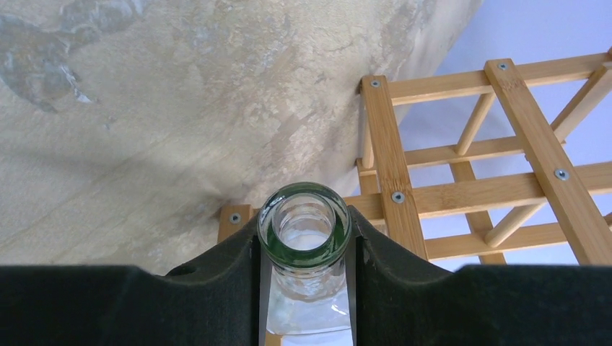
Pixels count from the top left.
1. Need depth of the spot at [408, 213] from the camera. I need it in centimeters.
Its depth is about 19.0 centimeters.
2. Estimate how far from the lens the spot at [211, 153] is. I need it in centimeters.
The spot at [211, 153] sits about 17.2 centimeters away.
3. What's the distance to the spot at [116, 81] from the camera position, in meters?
0.114 meters.
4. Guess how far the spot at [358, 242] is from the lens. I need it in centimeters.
The depth is 9.9 centimeters.
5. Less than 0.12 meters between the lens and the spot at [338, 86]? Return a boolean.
false
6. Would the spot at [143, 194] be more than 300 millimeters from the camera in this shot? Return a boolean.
false
